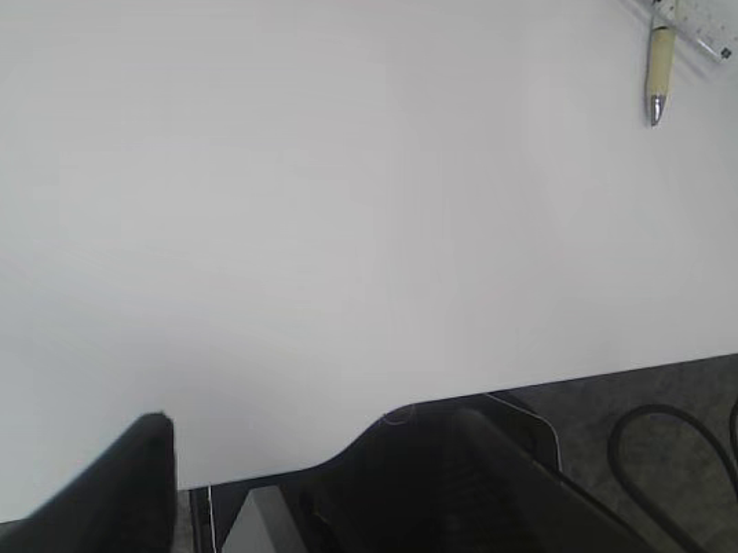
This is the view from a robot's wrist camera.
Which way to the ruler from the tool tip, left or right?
I'd say right.
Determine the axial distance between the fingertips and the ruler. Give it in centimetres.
Roughly 31.5 cm.
